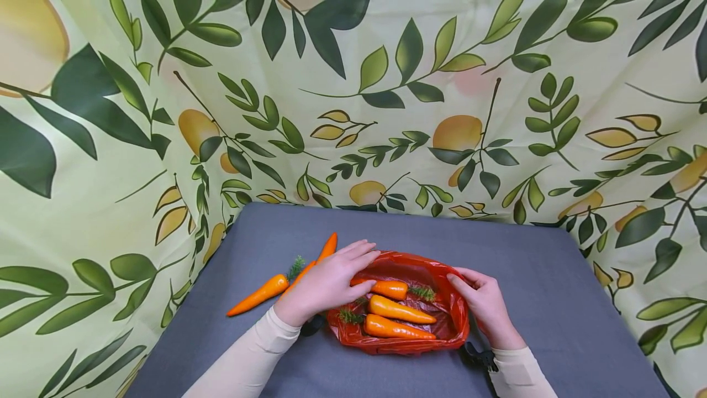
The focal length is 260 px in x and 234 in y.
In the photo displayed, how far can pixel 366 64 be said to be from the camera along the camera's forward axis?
1.503 ft

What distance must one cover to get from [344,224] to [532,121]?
0.543 m

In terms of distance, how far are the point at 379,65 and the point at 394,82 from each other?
0.044m

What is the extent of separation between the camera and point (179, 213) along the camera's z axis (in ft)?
1.391

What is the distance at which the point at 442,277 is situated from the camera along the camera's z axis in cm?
53.8

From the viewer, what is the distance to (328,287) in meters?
0.428

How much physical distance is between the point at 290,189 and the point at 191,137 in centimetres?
29.8

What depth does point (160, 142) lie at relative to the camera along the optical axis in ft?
1.414

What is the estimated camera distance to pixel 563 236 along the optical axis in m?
0.735

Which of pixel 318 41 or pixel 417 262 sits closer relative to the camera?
pixel 318 41

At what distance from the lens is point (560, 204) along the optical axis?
2.203 feet

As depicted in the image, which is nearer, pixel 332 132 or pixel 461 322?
pixel 461 322

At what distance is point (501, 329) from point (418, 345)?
0.148 metres

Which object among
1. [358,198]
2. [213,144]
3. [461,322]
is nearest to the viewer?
[461,322]

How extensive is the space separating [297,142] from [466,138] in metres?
0.384

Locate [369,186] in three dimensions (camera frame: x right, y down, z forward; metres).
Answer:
(0.050, -0.043, 0.738)

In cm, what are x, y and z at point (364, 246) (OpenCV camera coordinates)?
(2.5, 10.5, 51.5)

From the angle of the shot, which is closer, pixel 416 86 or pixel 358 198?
pixel 416 86

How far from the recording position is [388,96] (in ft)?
1.650

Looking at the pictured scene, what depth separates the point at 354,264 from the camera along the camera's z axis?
0.455 m

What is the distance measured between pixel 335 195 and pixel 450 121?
394 millimetres

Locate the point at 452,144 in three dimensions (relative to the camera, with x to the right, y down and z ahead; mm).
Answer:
(225, -136, 572)

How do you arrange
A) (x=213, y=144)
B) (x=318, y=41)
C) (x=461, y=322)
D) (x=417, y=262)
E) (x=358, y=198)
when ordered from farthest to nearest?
(x=358, y=198), (x=213, y=144), (x=417, y=262), (x=461, y=322), (x=318, y=41)
